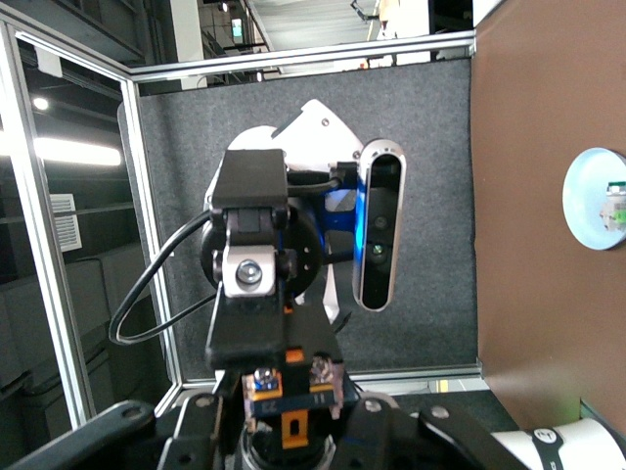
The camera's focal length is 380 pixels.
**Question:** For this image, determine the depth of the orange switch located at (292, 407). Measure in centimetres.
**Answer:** Maybe 10.3 centimetres.

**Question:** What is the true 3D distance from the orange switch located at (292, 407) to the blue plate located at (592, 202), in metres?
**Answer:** About 0.800 metres, straight-line.

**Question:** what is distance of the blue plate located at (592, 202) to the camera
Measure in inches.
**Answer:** Maybe 27.5 inches.

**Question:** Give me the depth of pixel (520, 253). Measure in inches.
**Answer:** It's roughly 40.5 inches from the lens.

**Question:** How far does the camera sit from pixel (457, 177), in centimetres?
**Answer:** I'd say 135.0 centimetres.

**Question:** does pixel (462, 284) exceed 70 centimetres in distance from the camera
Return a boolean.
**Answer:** true

